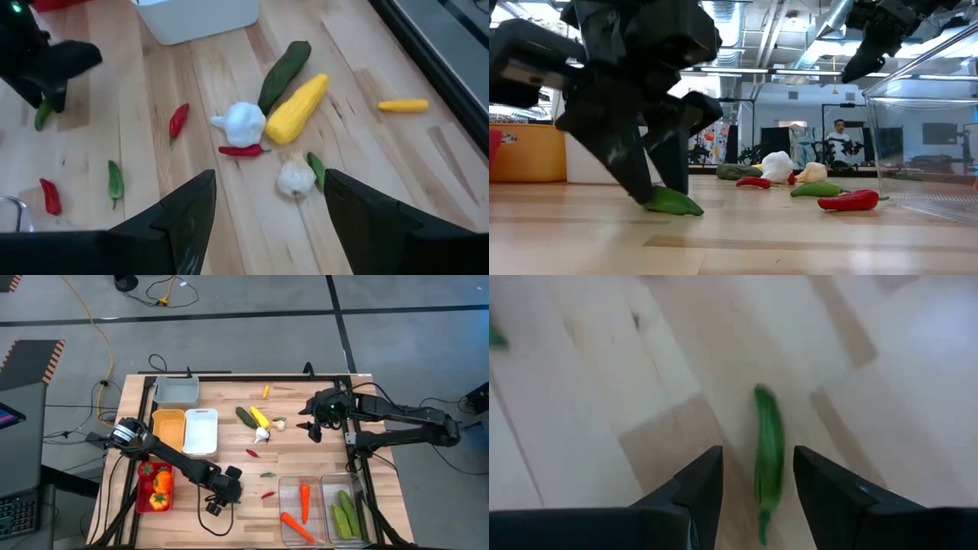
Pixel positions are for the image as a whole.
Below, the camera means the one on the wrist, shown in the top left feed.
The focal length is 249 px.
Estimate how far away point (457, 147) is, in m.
0.313
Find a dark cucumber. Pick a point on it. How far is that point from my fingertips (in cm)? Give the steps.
Where the fingertips would meet: pixel (271, 182), depth ≈ 10.9 cm
Dark cucumber: pixel (284, 69), depth ≈ 34.2 cm
Forward = object depth - fingertip depth = 34.2 - 10.9 = 23.3 cm
Right of the fingertips ≈ 4.0 cm
Down from the fingertips ≈ -11.6 cm
Total distance = √(forward² + right² + down²) = √(23.3² + 4.0² + (-11.6)²) = 26.3 cm
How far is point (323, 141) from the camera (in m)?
0.325
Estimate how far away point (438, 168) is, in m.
0.303
